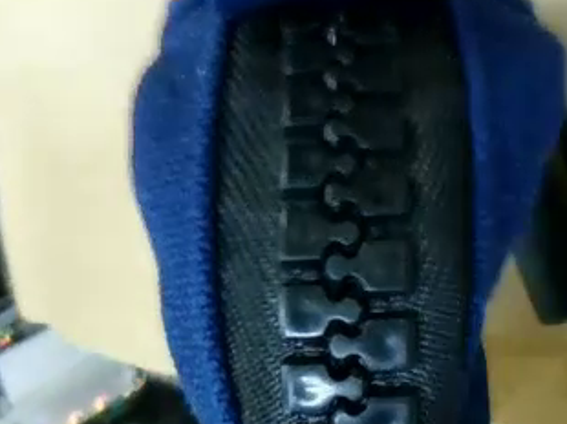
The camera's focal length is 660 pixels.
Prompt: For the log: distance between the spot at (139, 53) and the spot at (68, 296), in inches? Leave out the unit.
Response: 6.6

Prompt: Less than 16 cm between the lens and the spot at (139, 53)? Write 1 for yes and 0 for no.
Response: 0

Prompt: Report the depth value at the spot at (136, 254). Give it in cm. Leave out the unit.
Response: 33.5

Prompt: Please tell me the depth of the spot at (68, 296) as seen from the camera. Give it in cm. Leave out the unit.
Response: 38.9

